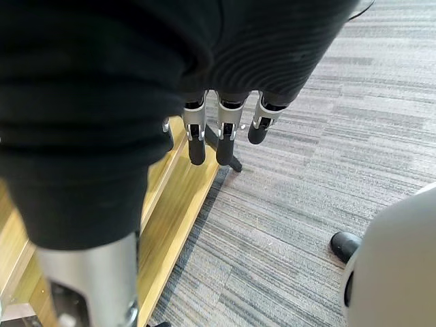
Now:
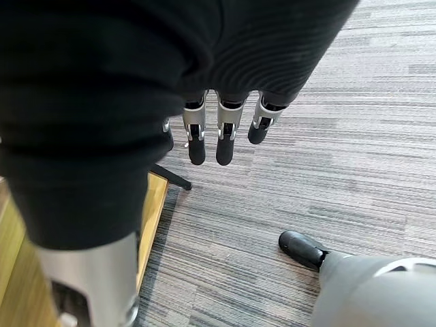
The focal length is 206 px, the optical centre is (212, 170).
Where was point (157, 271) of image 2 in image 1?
[194, 244]
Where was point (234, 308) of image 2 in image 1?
[268, 297]
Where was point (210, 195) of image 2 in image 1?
[260, 180]
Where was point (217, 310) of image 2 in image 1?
[249, 295]
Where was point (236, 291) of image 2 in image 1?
[273, 281]
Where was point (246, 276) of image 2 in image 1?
[286, 269]
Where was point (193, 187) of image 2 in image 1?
[244, 169]
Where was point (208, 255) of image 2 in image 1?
[248, 239]
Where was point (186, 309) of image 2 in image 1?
[217, 286]
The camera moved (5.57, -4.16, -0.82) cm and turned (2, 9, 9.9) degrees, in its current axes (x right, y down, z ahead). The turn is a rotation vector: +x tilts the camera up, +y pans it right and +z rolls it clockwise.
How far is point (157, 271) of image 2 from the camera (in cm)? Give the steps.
In image 1: (194, 244)
Lens distortion: small
With the camera's turn undone = (194, 244) rotated by (-2, -9, -9.9) degrees = (175, 259)
Shift in x = 175 - 157 = 18 px
Pixels from centre = 175 - 212 = -37 px
Depth = (focal length * move right - pixels from centre * move ahead) / shift = (206 * 5.57 - (-37) * (-0.82)) / 18 = (1147.42 - 30.34) / 18 = 1117.08 / 18 = 62.1 cm
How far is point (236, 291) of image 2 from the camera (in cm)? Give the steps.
In image 1: (273, 281)
Lens distortion: small
With the camera's turn undone = (273, 281) rotated by (-2, -9, -9.9) degrees = (258, 276)
Shift in x = 258 - 236 = 22 px
Pixels from centre = 258 - 212 = 46 px
Depth = (focal length * move right - pixels from centre * move ahead) / shift = (206 * 5.57 - 46 * (-0.82)) / 22 = (1147.42 - (-37.72)) / 22 = 1185.14 / 22 = 53.9 cm
